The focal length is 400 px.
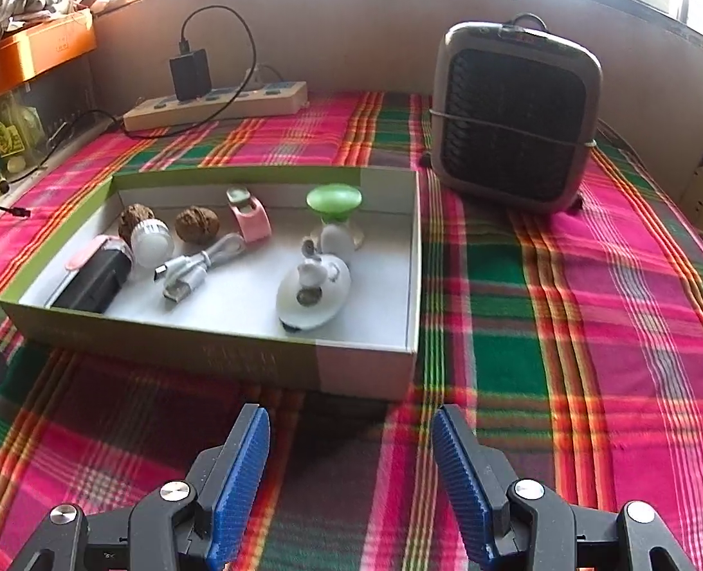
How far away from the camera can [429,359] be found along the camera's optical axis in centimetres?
18.3

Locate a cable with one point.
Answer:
(195, 272)

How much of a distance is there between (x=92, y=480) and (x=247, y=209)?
18.6cm

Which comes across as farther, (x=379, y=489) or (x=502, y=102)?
(x=502, y=102)

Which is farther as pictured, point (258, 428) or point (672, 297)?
point (672, 297)

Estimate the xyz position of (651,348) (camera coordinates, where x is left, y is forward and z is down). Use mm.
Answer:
(-177, 182, 33)

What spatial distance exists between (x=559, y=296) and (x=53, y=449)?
290 millimetres

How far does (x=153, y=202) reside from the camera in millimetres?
287

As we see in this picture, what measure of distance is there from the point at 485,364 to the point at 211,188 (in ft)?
0.72

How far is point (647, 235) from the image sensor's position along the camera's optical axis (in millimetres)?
268

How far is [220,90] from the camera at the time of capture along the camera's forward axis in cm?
48.4

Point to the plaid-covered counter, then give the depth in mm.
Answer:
(575, 333), 193 mm

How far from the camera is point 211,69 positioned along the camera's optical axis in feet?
1.71

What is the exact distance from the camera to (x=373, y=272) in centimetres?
22.7

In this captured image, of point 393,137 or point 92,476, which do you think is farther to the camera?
point 393,137

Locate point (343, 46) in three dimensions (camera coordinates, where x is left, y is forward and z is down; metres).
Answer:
(0.010, 0.487, -0.339)

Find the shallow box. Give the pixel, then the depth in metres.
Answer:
(221, 359), 0.161 metres

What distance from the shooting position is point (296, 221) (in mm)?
266

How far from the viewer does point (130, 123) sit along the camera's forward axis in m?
0.47

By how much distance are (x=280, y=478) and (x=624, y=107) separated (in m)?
0.64
